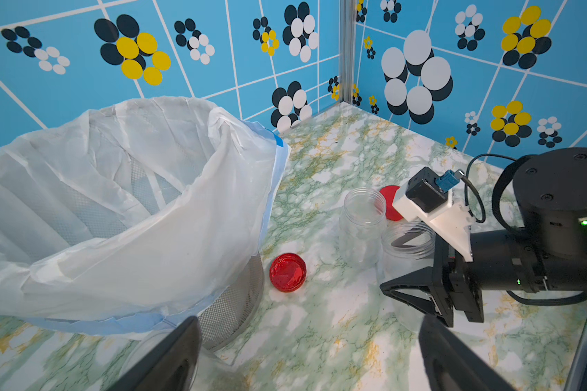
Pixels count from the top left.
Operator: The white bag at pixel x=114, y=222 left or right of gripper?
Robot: left
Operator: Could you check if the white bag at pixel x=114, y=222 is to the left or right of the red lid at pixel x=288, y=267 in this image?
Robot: left
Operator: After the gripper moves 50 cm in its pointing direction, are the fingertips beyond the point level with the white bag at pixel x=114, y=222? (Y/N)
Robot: Y
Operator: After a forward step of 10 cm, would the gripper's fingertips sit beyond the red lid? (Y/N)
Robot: N
